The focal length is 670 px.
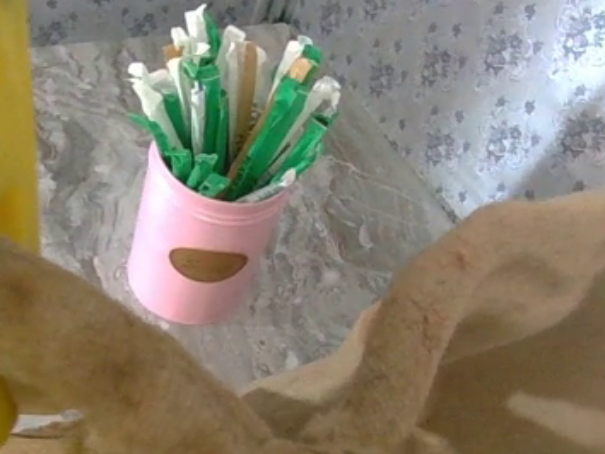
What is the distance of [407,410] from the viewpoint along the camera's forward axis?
2.68 inches

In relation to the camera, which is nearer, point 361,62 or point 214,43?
point 214,43

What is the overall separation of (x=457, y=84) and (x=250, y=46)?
1.042ft

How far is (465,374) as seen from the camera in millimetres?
120

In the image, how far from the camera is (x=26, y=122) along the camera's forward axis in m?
0.063

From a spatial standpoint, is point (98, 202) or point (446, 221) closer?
point (98, 202)

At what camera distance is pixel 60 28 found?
0.774m

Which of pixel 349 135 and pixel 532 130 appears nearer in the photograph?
pixel 532 130

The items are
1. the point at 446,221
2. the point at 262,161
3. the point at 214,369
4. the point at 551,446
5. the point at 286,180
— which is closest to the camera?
the point at 551,446

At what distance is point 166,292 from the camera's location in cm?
52.3

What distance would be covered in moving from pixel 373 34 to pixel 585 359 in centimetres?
73.5

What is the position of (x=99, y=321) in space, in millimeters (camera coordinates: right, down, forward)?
(-16, 7, 51)

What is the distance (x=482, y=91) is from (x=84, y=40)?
0.463 metres

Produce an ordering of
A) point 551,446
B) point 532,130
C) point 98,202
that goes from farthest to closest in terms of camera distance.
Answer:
point 532,130
point 98,202
point 551,446

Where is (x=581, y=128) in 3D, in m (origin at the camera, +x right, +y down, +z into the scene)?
(0.252, -0.088, 0.618)

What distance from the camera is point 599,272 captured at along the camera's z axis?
0.104 meters

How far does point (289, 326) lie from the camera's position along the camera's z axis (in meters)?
0.584

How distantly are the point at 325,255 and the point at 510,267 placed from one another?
56.3cm

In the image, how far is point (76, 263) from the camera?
55.7 cm

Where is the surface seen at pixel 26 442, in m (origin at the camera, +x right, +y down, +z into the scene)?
(-0.043, 0.033, 0.099)

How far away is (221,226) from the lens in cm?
45.6

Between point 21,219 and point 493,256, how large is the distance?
5.4 cm
